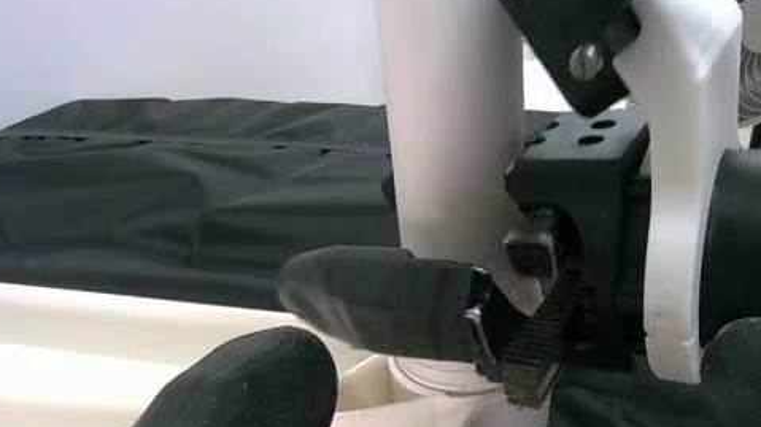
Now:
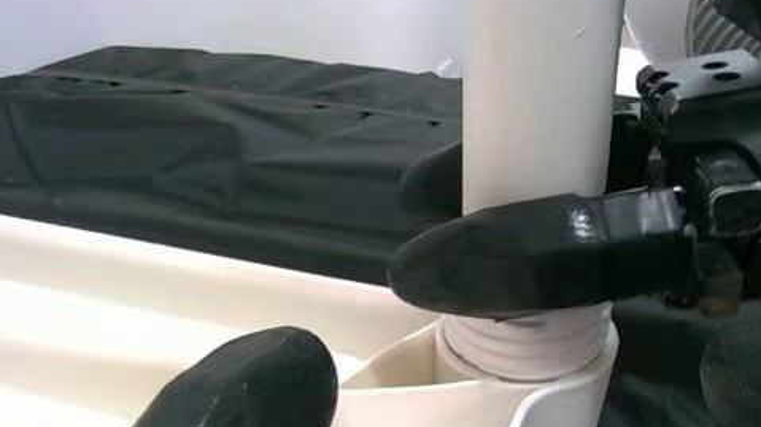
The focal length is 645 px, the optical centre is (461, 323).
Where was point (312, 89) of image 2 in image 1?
[271, 130]
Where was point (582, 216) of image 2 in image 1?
moved
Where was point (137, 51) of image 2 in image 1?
[100, 104]
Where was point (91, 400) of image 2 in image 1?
out of view
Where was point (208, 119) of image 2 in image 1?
[171, 169]
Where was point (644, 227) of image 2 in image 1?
moved
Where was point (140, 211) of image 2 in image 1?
[108, 266]
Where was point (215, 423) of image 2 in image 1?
on the gripper
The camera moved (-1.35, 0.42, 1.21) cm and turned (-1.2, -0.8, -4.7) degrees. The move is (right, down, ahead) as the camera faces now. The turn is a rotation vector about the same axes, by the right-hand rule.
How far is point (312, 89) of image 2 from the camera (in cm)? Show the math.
In image 1: (271, 130)
Lens distortion: small
Without the rotation = (271, 130) rotated by (1.2, 0.8, 4.7) degrees = (297, 101)
Shift in x = 297 - 312 = -15 px
Pixels from centre = 297 - 461 = -164 px
Depth = (focal length × move right - pixels from centre × move ahead) / shift = (645 × (-1.35) - (-164) × 1.21) / (-15) = (-870.75 - (-198.44)) / (-15) = -672.31 / (-15) = 44.8 cm
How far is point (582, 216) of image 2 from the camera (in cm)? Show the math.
In image 1: it moved, so can't triangulate
Estimated depth ≈ 14.8 cm
